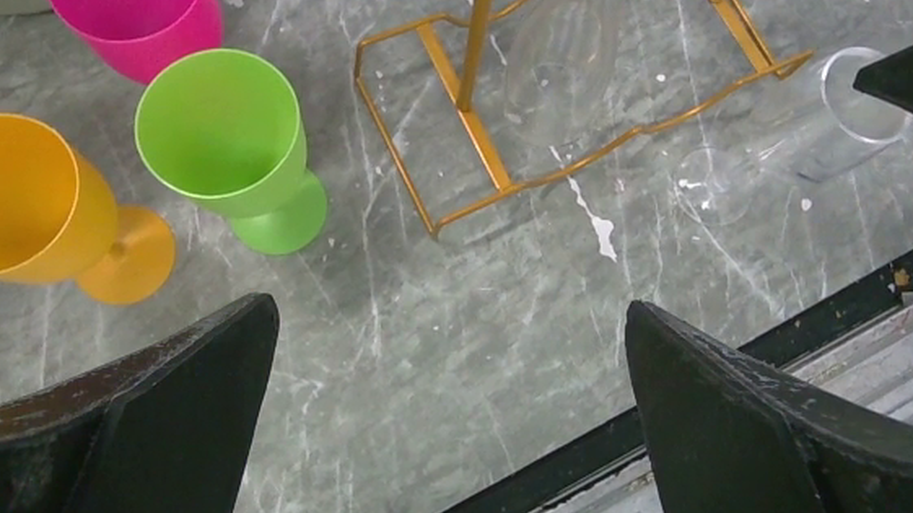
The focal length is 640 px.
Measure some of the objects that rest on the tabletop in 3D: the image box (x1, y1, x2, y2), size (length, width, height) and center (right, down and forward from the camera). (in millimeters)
- green plastic goblet: [135, 49, 327, 254], [84, 83, 165], [-132, -54, 406] mm

